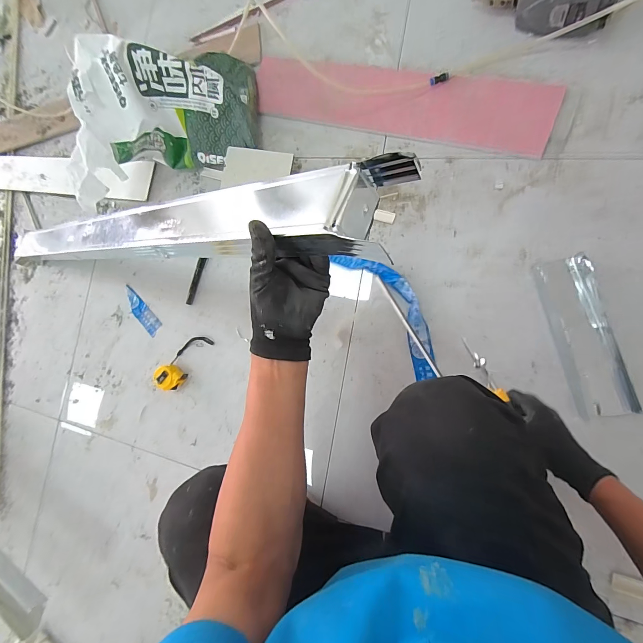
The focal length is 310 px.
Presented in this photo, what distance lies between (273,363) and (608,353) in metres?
0.581

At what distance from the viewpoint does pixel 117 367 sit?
84.0 centimetres

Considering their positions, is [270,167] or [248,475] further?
[270,167]

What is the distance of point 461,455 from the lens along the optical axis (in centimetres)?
26.6

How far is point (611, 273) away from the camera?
0.553m

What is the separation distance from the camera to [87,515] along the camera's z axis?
2.623ft

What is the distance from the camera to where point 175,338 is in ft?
2.649

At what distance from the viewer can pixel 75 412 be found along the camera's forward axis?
2.827ft

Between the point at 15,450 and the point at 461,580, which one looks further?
the point at 15,450

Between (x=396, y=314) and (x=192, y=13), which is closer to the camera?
(x=396, y=314)

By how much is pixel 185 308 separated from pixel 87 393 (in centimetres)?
38.3

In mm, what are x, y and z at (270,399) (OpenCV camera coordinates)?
(-53, 80, 319)

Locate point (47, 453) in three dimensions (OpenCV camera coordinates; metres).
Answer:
(-0.753, 0.364, 0.857)

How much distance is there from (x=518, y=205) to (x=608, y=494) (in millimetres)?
496

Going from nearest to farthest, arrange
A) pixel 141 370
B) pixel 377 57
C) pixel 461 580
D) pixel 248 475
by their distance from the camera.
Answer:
pixel 461 580
pixel 248 475
pixel 377 57
pixel 141 370

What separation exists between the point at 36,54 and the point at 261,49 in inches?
28.40

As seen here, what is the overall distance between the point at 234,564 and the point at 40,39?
4.703 ft

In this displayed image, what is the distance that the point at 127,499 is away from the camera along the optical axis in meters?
0.771

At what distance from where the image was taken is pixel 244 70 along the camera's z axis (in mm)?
724

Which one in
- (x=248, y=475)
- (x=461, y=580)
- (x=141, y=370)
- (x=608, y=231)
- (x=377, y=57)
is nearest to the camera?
(x=461, y=580)

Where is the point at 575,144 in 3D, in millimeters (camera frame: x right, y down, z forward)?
(474, -330, 581)

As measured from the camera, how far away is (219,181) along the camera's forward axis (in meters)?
0.776

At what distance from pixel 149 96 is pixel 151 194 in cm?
22.6
